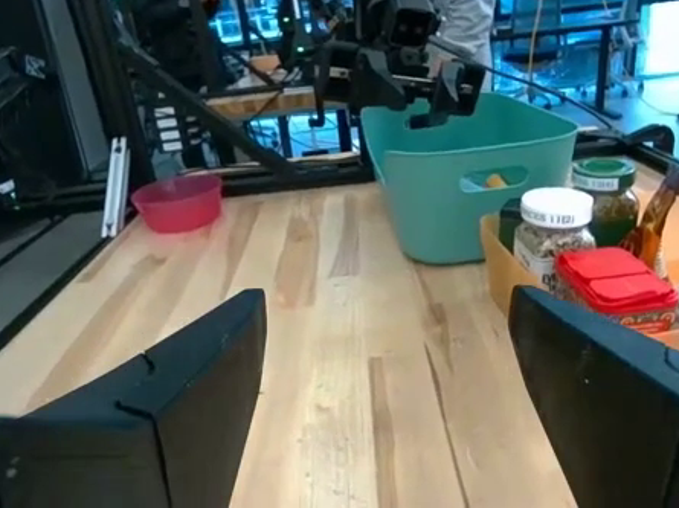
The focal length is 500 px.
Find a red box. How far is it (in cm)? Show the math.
Pixel: (609, 281)
Opposite edges: (557, 256), (674, 310)
Size in the image = √((674 − 557)² + (310 − 256)²) = 129 px
Real size ≈ 7.0 cm
Depth = focal length × real size / size in the image = 500 × 7.0 / 129 = 27.1 cm
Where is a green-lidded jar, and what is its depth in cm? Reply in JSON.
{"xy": [603, 174], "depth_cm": 36.6}
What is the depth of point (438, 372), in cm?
34.7
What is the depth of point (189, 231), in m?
0.64
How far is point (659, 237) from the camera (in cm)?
32.3
